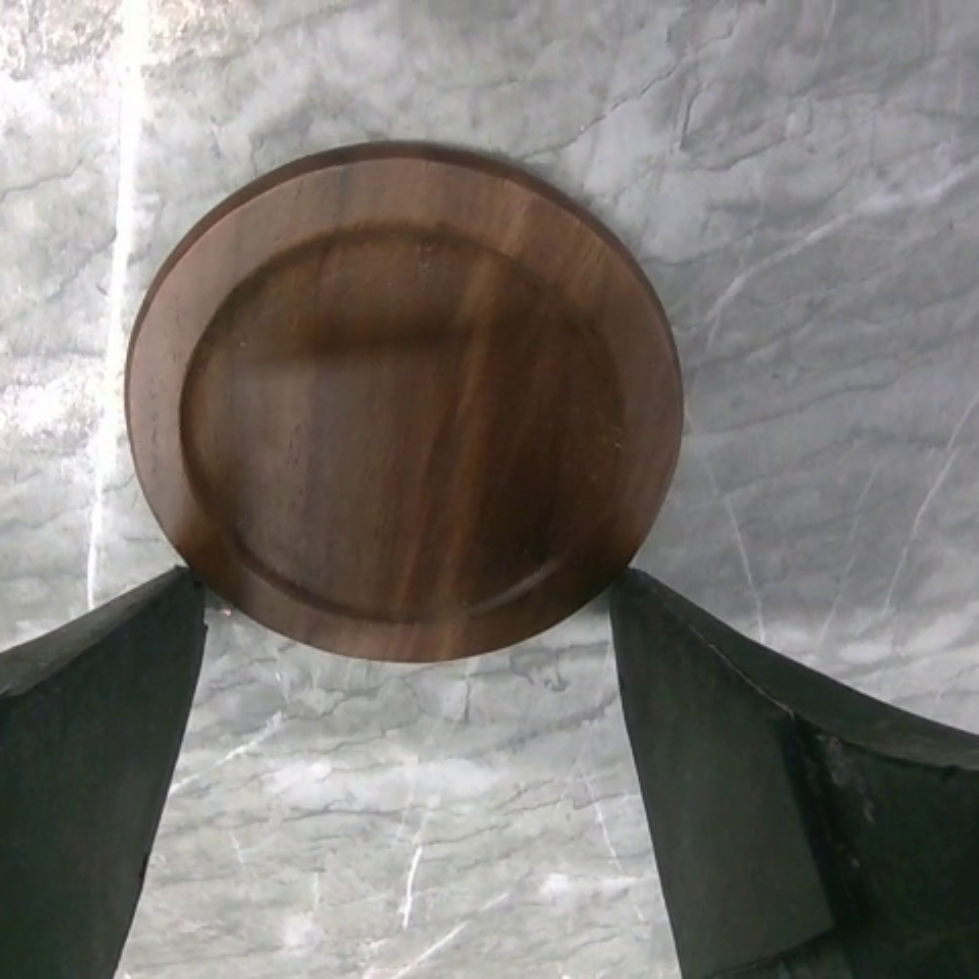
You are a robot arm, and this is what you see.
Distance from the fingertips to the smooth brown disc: 4.0 cm.
